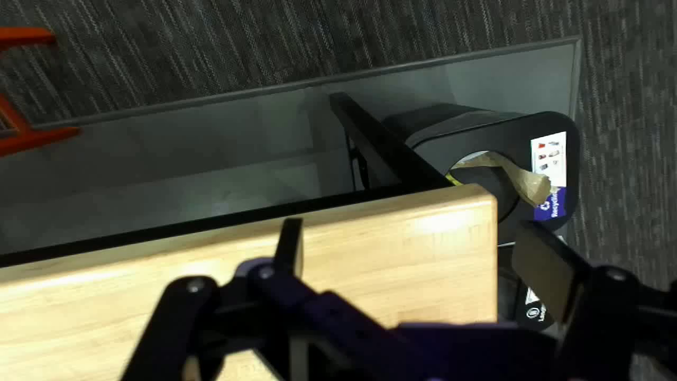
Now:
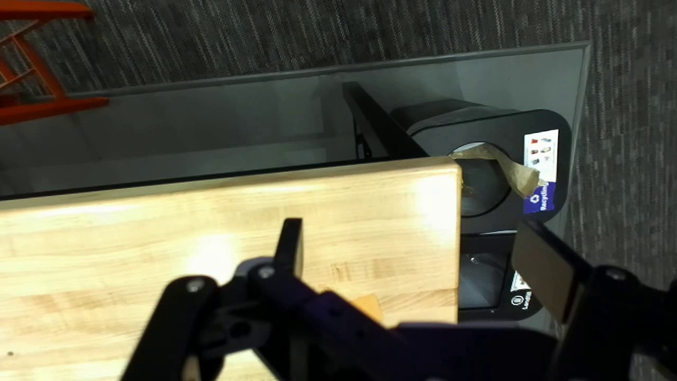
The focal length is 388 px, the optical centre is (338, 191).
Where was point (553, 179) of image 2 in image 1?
[563, 183]
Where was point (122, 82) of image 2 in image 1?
[93, 109]
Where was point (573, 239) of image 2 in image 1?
[575, 237]
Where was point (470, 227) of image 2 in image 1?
hidden
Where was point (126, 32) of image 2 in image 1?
[94, 55]
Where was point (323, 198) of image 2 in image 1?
[336, 247]
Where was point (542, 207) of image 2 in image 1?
[554, 214]
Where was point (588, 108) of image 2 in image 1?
[582, 104]
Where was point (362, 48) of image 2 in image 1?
[347, 57]
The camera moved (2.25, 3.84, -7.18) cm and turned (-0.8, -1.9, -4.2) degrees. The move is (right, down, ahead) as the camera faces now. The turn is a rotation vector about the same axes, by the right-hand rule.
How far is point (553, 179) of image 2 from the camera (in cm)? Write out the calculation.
Match in image 1: (563, 183)
Lens distortion: small
Without the rotation = (563, 183) rotated by (0.8, 1.9, 4.2) degrees = (581, 195)
Disparity in x = 581 - 553 = 28 px
Pixels from centre = 581 - 338 = 243 px
Depth = (focal length * move right - pixels from centre * move ahead) / disparity = (388 * 2.25 - 243 * (-7.18)) / 28 = (873 - (-1744.74)) / 28 = 2617.74 / 28 = 93.5 cm
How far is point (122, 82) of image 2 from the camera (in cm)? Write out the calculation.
Match in image 1: (93, 109)
Lens distortion: small
Without the rotation = (93, 109) rotated by (0.8, 1.9, 4.2) degrees = (117, 88)
Disparity in y = 88 - 82 = 6 px, too small to triangulate
Depth ~ 129.1 cm
